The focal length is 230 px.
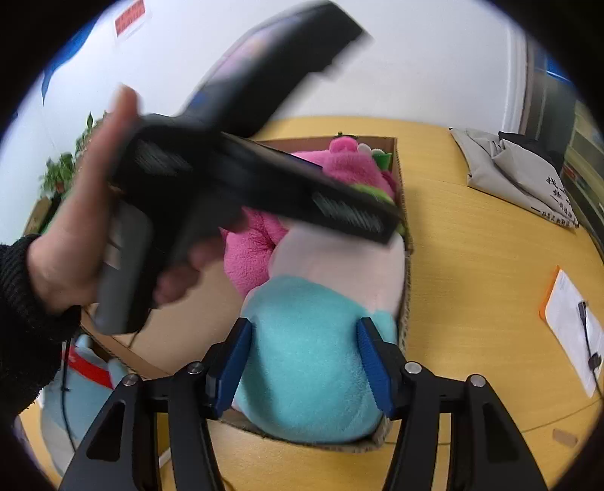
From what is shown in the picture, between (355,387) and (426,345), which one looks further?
(426,345)

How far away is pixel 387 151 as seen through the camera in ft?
0.951

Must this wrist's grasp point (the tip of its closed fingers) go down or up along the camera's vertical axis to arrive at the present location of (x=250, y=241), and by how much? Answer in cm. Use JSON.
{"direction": "up", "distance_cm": 5.5}

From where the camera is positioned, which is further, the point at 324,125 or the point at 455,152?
the point at 324,125

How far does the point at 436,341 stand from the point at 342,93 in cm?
73.1

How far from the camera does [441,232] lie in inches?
10.91

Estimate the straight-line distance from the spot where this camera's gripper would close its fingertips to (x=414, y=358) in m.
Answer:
0.128

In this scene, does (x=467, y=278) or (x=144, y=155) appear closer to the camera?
(x=144, y=155)

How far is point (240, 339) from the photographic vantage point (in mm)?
97

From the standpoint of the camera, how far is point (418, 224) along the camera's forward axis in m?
0.291

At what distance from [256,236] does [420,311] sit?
0.182 metres

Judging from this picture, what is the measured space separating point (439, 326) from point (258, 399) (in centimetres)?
18.9

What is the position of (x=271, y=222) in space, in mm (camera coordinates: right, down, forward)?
(-30, -37, 215)

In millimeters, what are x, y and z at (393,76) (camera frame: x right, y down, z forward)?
(270, -557, 496)

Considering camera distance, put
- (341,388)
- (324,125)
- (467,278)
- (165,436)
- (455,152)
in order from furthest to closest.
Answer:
(324,125), (455,152), (467,278), (165,436), (341,388)

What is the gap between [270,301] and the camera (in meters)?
0.116

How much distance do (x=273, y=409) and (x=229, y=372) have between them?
0.107 ft

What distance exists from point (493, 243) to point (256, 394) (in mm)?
345

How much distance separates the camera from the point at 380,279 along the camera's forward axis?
0.122 meters

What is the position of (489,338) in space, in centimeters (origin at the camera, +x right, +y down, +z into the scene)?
(19.5, 8.0, 17.6)

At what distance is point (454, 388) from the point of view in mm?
64

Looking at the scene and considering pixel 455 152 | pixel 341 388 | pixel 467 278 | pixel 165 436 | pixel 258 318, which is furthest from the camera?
pixel 455 152

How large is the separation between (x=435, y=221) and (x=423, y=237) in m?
0.043

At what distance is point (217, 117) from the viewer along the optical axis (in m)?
0.075

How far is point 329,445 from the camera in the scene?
8.8cm

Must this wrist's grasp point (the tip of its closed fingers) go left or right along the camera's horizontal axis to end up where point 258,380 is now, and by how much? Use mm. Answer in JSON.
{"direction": "left", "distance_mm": 22}

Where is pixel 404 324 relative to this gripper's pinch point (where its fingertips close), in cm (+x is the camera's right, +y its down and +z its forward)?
(6.3, 0.3, 0.5)
